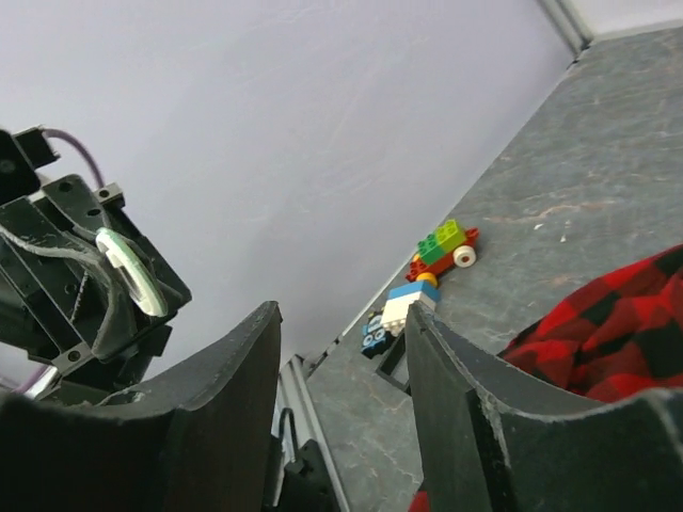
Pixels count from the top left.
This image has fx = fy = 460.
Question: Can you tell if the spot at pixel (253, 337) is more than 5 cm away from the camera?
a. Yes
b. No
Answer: a.

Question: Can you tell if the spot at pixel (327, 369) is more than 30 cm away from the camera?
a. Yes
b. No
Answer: a.

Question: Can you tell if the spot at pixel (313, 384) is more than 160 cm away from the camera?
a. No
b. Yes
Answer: a.

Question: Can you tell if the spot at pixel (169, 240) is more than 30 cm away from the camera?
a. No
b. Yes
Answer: b.

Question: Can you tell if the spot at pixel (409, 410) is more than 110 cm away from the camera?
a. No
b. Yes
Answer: a.

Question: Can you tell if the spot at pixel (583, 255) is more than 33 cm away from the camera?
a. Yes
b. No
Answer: a.

